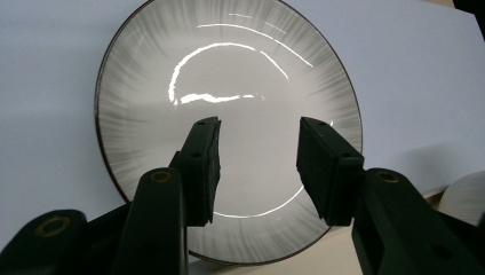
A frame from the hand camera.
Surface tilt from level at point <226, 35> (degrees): 18
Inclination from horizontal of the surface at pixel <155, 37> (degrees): 46
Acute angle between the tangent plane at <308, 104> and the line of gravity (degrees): 59
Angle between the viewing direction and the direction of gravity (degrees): 26
